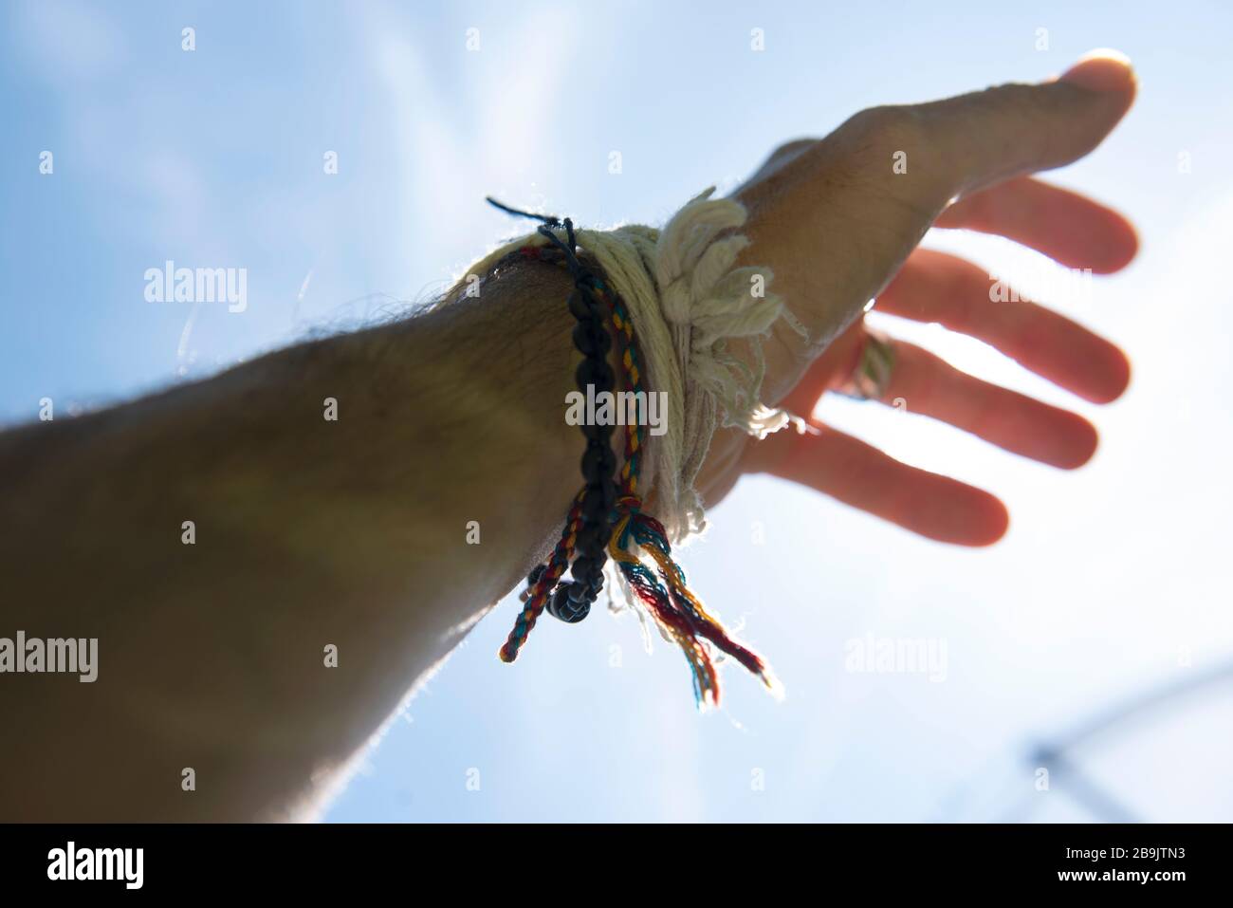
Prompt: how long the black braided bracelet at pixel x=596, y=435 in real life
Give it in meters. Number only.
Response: 0.073

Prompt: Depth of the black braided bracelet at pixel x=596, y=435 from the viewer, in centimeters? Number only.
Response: 20.1

